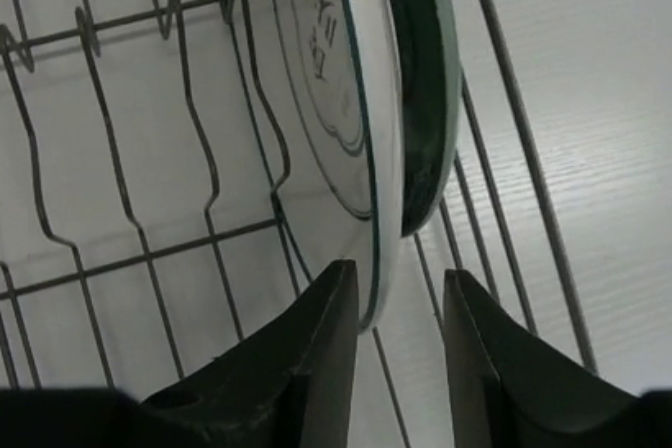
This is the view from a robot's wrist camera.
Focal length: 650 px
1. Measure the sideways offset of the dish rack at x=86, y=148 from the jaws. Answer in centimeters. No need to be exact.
left 15 centimeters
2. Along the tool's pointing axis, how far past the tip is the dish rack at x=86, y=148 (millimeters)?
~140 millimeters
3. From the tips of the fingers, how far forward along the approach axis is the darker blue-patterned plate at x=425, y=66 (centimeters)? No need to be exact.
~8 centimeters
